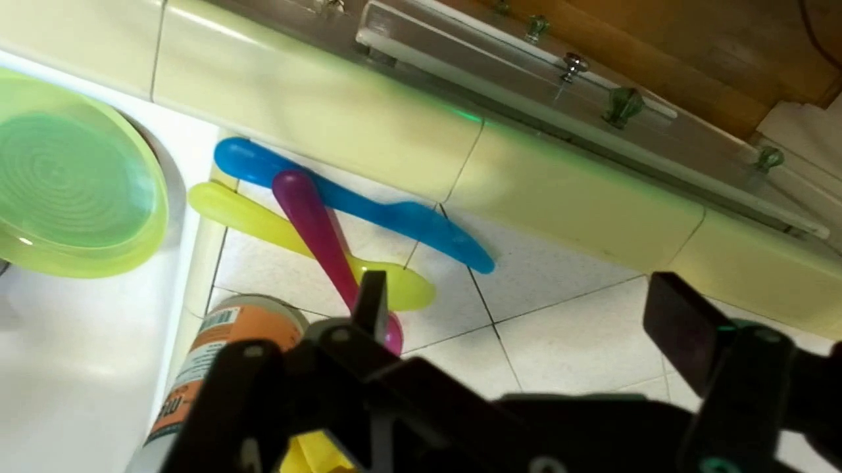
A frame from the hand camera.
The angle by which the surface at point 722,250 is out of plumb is 89 deg.
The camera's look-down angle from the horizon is 57 deg.
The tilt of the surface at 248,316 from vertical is 0 deg.
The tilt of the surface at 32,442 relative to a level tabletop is 4 deg.
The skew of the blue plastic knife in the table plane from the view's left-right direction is 27 deg.
